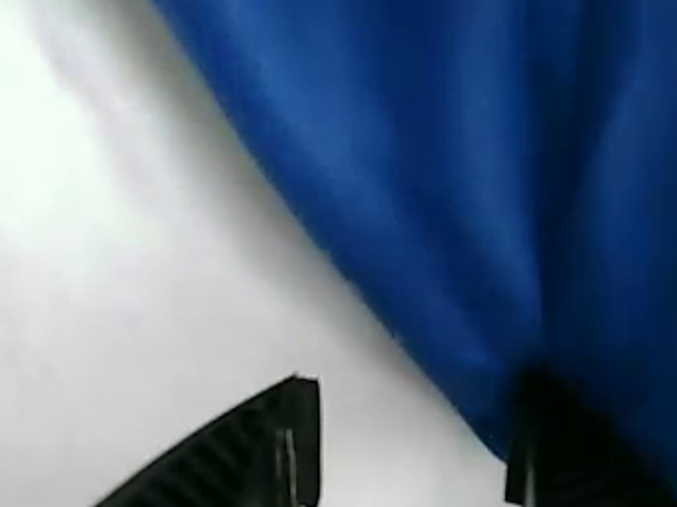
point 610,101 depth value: 0.117 meters.
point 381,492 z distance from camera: 0.140 meters.
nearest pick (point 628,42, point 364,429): Point 628,42.
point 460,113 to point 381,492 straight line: 0.061 meters.
